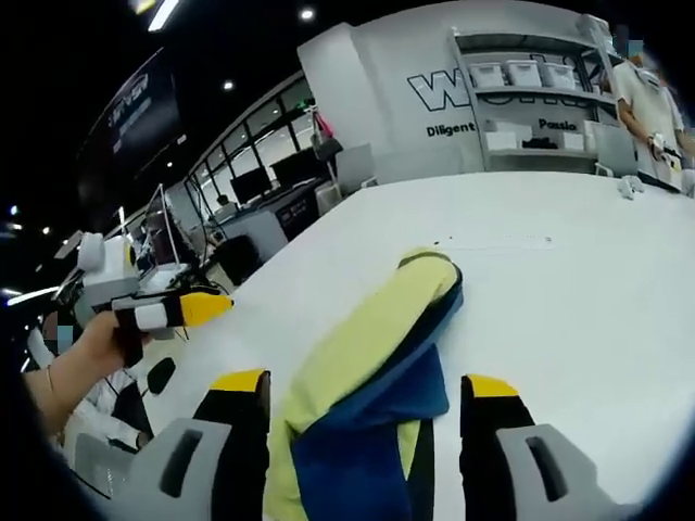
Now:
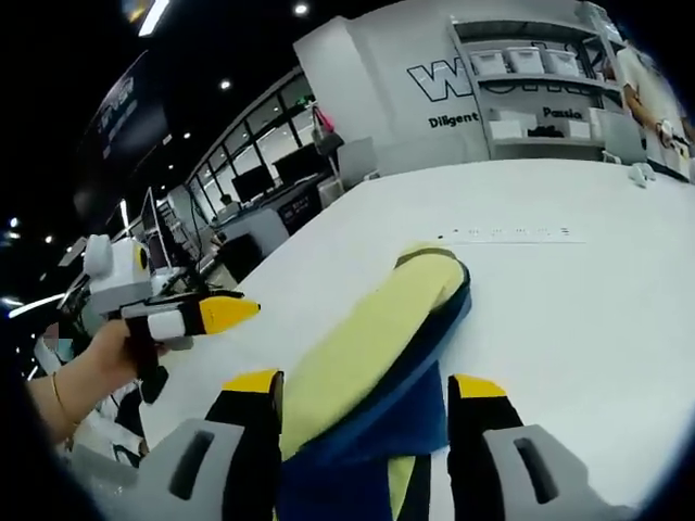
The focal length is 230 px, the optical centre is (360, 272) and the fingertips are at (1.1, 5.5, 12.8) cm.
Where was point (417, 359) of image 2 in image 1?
[419, 341]
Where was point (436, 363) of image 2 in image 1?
[433, 345]
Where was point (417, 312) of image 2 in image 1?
[416, 307]
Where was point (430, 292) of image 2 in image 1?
[428, 289]
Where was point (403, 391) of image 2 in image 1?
[404, 368]
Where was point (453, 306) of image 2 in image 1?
[447, 301]
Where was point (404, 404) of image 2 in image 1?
[406, 378]
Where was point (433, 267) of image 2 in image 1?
[431, 268]
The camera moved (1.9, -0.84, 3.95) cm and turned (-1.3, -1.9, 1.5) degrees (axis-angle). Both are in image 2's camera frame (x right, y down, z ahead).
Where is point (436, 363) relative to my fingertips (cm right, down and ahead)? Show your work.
In image 1: (433, 345)
Lens distortion: too large to triangulate
Depth by eye ≈ 17.4 cm
Right of the camera ≈ 6.3 cm
Down from the camera ≈ 7.6 cm
Offset = (right, down, depth) - fingertips = (6.3, 7.6, 17.4) - (1.1, 5.5, 12.8) = (5.2, 2.1, 4.6) cm
Would closing now pinch that exact spot? no
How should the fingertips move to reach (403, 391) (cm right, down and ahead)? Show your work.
In image 1: (404, 368)
Lens distortion: too large to triangulate
Depth by eye ≈ 14.0 cm
Right of the camera ≈ 2.9 cm
Down from the camera ≈ 8.1 cm
Offset = (right, down, depth) - fingertips = (2.9, 8.1, 14.0) - (1.1, 5.5, 12.8) = (1.8, 2.6, 1.2) cm
Would closing now pinch that exact spot? no
